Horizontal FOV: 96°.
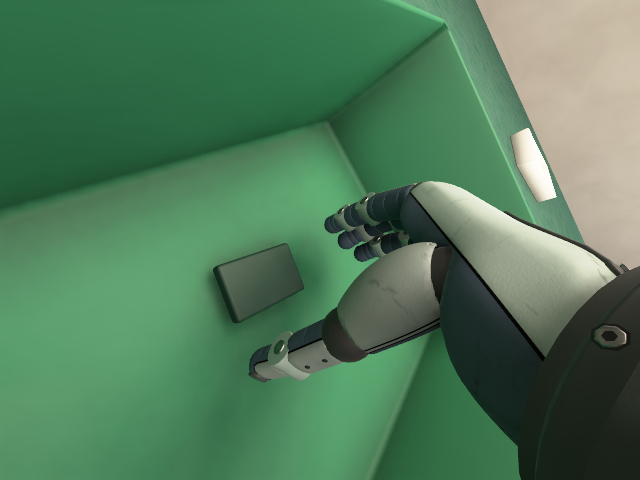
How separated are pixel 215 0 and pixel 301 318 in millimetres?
161

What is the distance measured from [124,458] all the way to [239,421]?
0.159 ft

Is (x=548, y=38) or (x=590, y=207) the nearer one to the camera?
(x=548, y=38)

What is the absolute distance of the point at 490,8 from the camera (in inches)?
76.80

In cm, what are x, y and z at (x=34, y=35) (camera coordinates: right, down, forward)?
(-5.5, -3.9, 5.5)

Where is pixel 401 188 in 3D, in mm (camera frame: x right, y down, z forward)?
(37, -23, 128)

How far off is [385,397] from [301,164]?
0.636 feet

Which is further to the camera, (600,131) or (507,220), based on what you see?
(600,131)

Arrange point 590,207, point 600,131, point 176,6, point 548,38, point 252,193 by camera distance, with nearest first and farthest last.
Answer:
point 176,6
point 252,193
point 548,38
point 600,131
point 590,207

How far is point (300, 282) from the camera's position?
179mm

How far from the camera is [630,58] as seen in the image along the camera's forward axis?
1.846 m

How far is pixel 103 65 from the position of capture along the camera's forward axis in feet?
0.230

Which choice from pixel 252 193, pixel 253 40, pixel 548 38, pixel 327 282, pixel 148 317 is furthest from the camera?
pixel 548 38

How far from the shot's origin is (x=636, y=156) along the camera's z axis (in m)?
2.157

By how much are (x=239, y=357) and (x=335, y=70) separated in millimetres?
165

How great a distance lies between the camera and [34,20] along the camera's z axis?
0.052 metres

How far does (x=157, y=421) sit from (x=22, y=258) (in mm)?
83

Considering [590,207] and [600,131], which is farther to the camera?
[590,207]

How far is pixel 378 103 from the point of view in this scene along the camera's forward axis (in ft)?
0.771

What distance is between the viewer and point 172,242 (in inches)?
5.73

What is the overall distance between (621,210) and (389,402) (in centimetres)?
336.7

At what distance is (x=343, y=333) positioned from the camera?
9.1cm

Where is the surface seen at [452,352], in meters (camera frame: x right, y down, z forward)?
(0.031, 0.027, 0.068)
